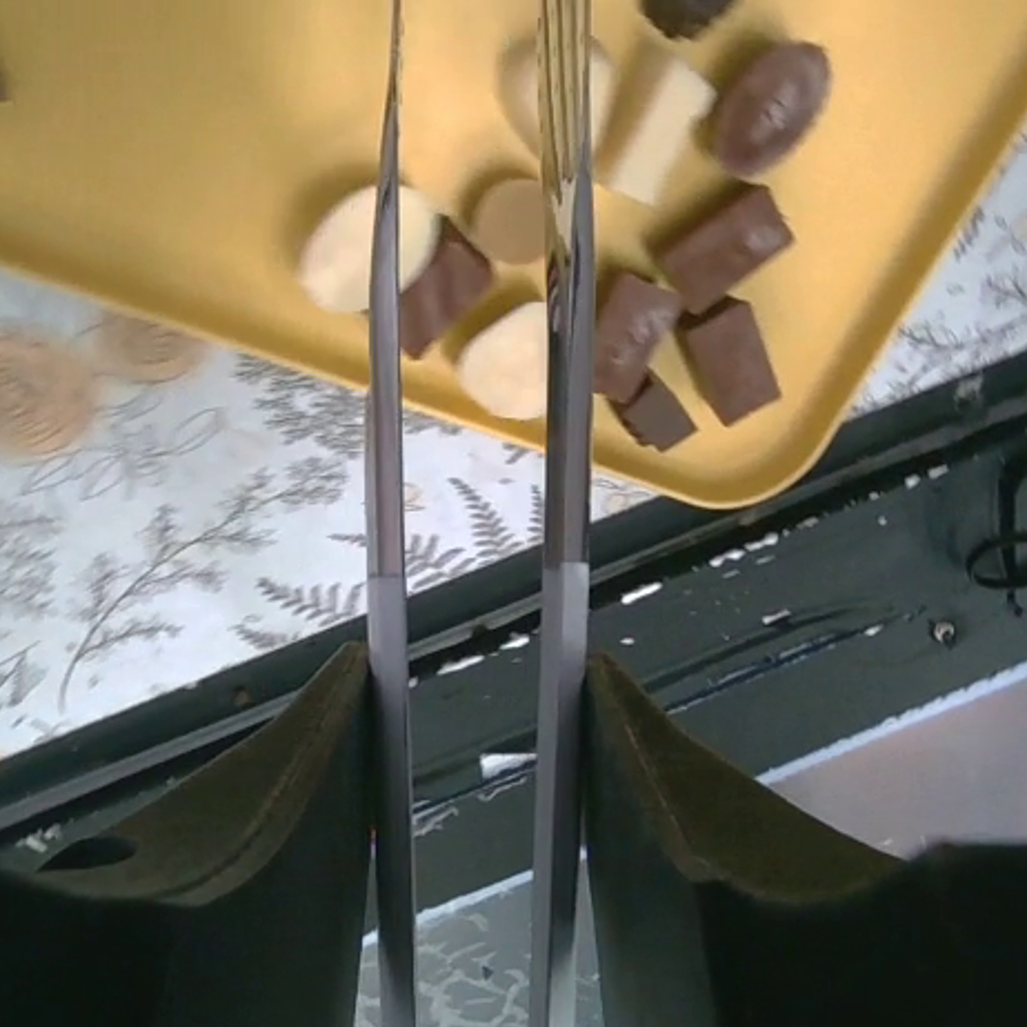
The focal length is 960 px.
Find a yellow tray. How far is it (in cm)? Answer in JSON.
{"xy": [136, 183], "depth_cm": 24.4}
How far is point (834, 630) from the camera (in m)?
0.384
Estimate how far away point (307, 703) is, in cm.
11.5
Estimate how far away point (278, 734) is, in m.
0.104
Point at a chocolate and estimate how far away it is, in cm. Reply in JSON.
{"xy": [739, 238], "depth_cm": 27.0}
